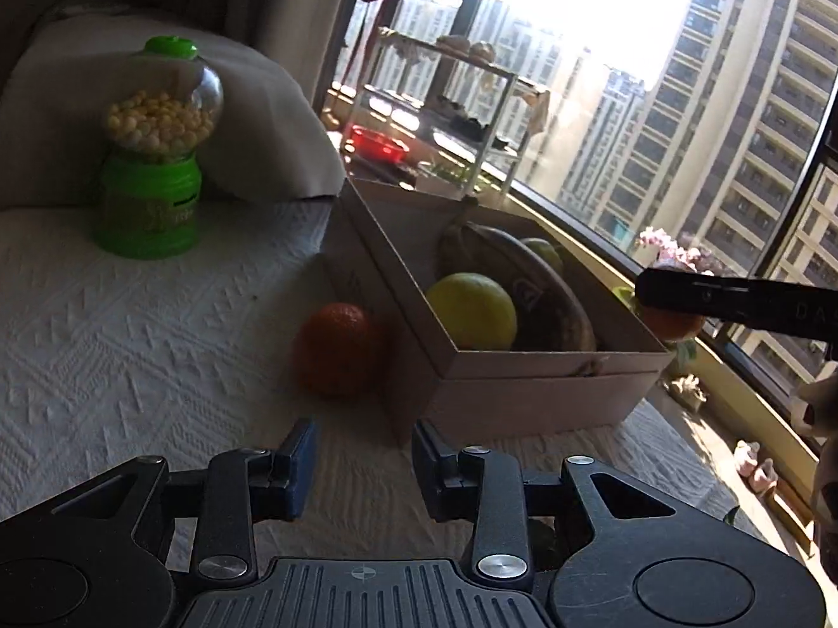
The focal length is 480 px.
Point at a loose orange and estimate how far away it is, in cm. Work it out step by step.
Location: (338, 348)
Opposite edges: (329, 398), (353, 304)
Apparent size = sqrt((353 - 329)^2 + (398 - 304)^2) = 97 px
Physical size: about 5.1 cm
Depth = focal length * physical size / apparent size = 480 * 5.1 / 97 = 25.2 cm
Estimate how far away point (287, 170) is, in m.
0.35
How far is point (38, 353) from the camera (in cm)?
20.7
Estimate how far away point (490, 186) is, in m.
2.20
